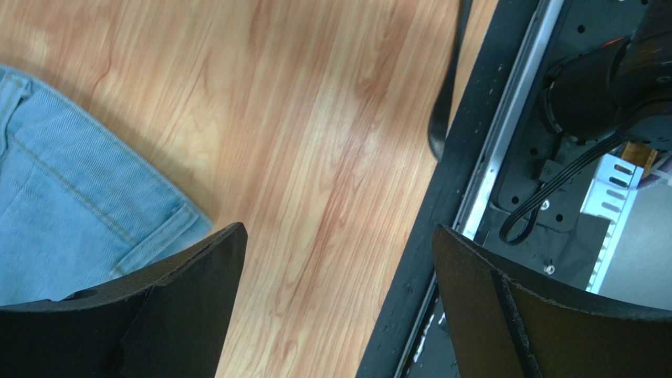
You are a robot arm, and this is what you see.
Which way must you shift to be aligned with the denim garment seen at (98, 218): left or right? -> Left.
Please estimate how far the denim garment lies ahead of the gripper tips along its pointing axis. -> About 1.4 inches.
